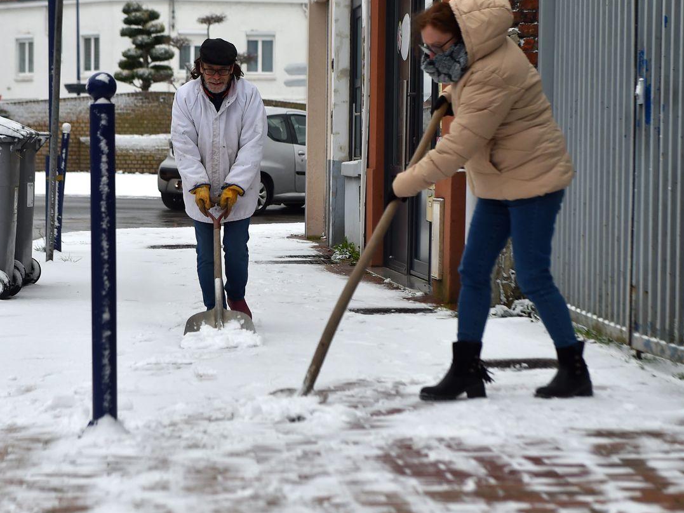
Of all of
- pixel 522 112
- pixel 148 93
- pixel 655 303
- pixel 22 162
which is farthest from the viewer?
pixel 148 93

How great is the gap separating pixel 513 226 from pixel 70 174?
32.1m

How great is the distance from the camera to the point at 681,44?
4812 mm

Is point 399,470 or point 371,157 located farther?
point 371,157

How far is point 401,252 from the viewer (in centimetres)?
886

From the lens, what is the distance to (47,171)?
1029 centimetres

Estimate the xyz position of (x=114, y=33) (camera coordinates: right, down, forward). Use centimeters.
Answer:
(-975, -955, 4731)

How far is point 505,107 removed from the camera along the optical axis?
13.3 ft

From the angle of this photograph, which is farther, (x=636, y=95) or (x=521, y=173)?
(x=636, y=95)

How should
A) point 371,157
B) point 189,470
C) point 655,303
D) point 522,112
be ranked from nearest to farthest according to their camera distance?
point 189,470 → point 522,112 → point 655,303 → point 371,157

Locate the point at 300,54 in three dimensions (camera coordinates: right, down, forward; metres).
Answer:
(-1.76, -8.65, 47.14)

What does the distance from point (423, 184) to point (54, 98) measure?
6558 millimetres

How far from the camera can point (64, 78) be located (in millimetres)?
50447

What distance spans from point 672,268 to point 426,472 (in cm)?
207

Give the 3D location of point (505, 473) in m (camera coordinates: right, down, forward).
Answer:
(0.49, 0.65, 3.29)

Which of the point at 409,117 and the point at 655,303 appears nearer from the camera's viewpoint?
the point at 655,303

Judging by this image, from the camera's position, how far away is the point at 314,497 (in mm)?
3066

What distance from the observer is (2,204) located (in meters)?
7.23

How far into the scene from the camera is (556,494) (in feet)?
10.1

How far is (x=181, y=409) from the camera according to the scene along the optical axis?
4092 mm

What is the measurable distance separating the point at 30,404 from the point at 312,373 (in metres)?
1.09

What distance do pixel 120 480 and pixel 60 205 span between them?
26.9ft

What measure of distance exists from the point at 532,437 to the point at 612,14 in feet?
8.99
